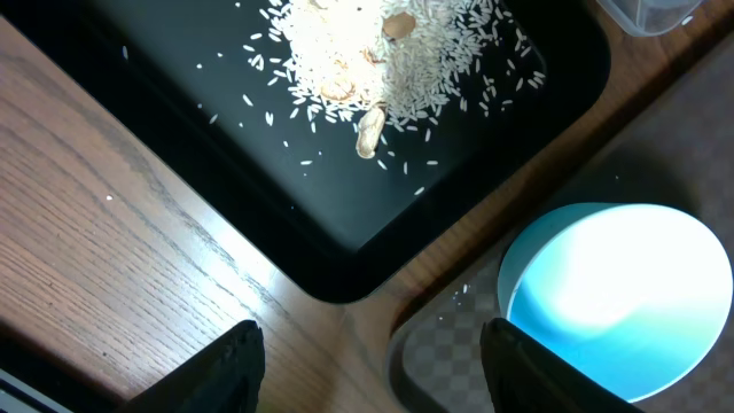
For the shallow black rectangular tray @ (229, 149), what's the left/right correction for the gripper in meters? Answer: 0.078 left
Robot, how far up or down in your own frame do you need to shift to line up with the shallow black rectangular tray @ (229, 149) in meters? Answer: 0.009 up
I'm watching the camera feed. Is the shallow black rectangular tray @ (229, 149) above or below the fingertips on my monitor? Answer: above
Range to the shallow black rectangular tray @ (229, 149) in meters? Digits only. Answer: 0.209
